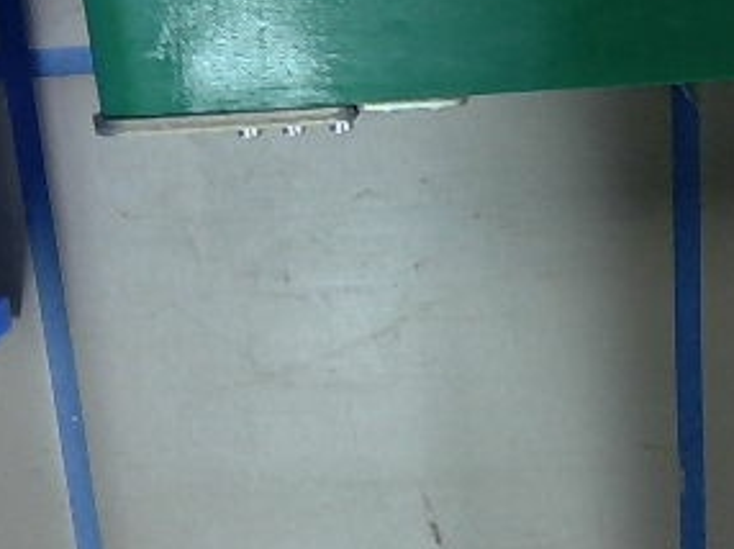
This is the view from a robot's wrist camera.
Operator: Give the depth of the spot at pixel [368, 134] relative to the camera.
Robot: It's roughly 436 millimetres from the lens.
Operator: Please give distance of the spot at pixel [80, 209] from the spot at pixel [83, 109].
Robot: Roughly 38 millimetres in a straight line.
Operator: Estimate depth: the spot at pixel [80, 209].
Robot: Looks like 459 millimetres.
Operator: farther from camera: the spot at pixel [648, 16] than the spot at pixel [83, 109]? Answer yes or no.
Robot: No.
